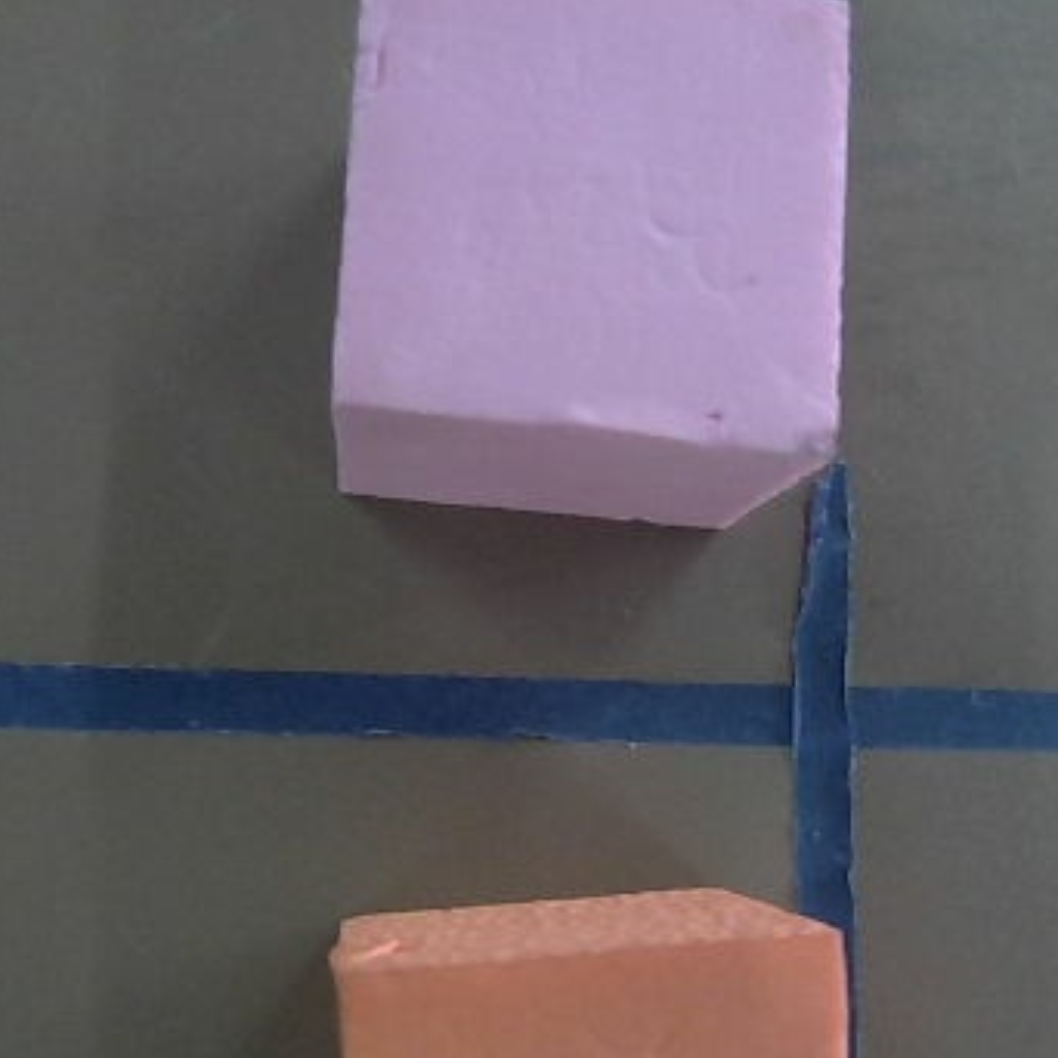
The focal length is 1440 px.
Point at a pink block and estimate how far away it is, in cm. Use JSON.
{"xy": [592, 252], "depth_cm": 17.6}
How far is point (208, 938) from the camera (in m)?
0.214
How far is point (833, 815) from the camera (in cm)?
22.9
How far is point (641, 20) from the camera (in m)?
0.181
